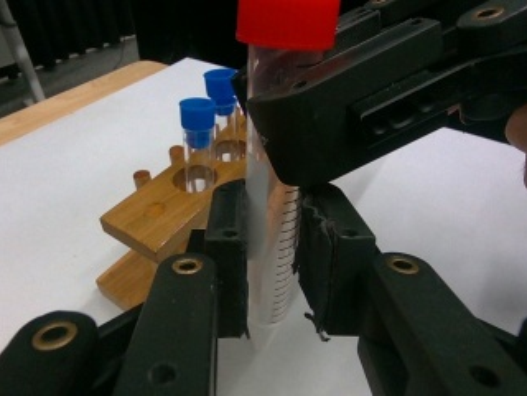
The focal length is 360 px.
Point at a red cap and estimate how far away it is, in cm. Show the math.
Pixel: (280, 23)
Edges: (237, 25), (335, 25)
Size in the image = 335 - 237 = 98 px
Actual size ≈ 1.8 cm
Distance = focal length · actual size / size in the image = 360 · 1.8 / 98 = 6.6 cm
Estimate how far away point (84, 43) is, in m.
2.164
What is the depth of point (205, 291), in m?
0.064
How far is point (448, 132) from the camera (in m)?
0.369
